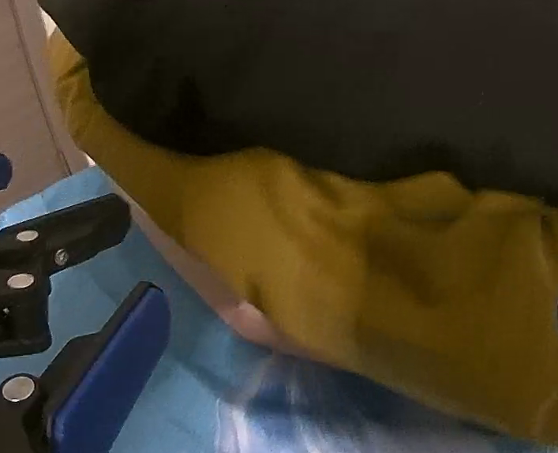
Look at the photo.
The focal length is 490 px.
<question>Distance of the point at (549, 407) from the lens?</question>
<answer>~141 mm</answer>
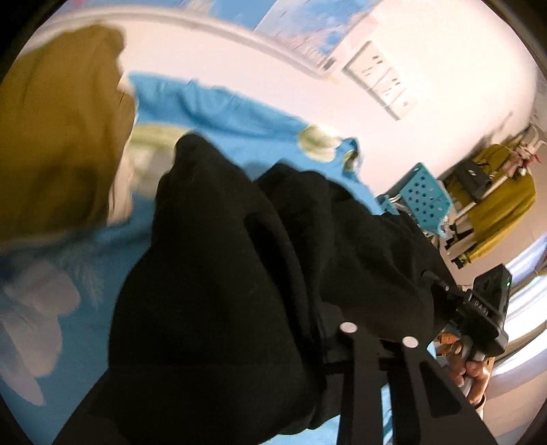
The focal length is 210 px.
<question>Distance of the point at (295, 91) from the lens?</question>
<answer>~322 mm</answer>
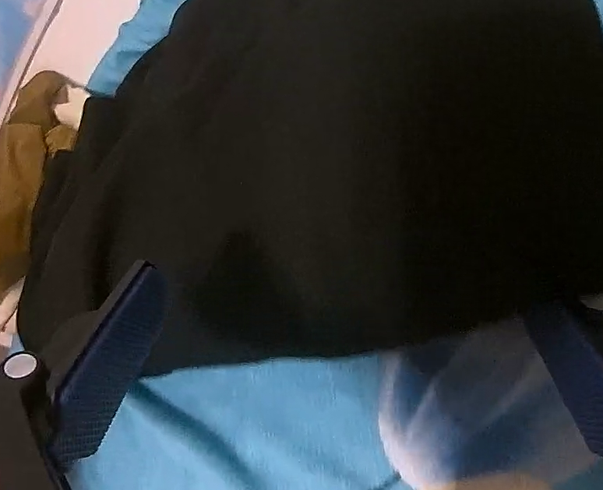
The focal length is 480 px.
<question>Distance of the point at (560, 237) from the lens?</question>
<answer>~96 mm</answer>
